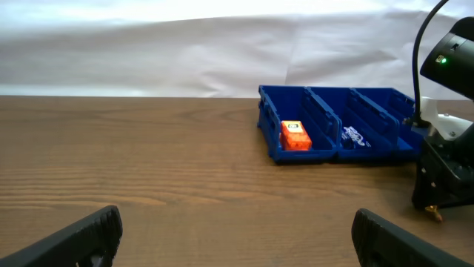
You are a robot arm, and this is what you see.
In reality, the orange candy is 0.04 m wide.
